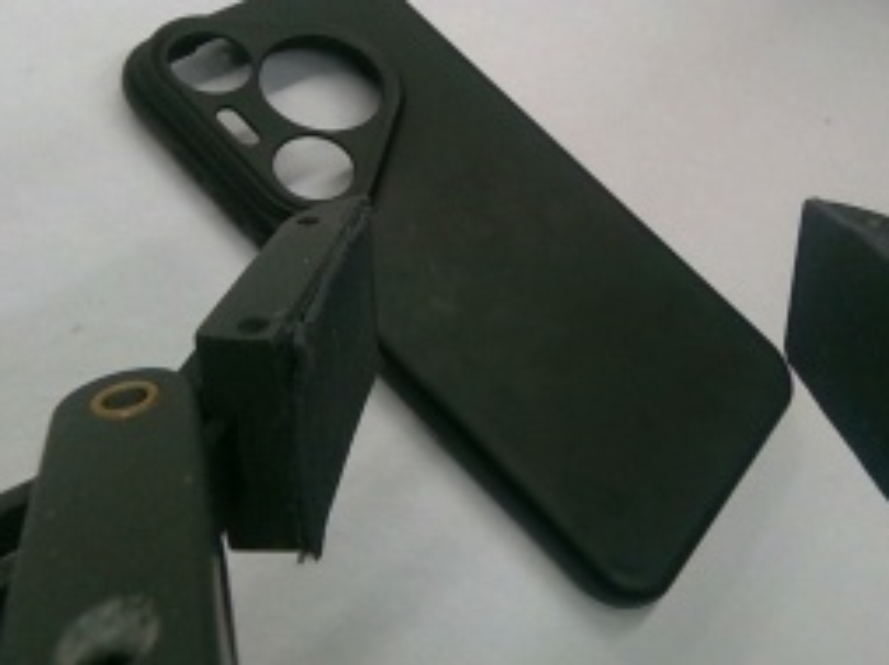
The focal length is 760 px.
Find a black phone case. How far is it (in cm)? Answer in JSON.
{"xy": [593, 379], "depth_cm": 16.5}
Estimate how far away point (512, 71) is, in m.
0.221
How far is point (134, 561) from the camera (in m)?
0.051
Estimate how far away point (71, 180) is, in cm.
16.1
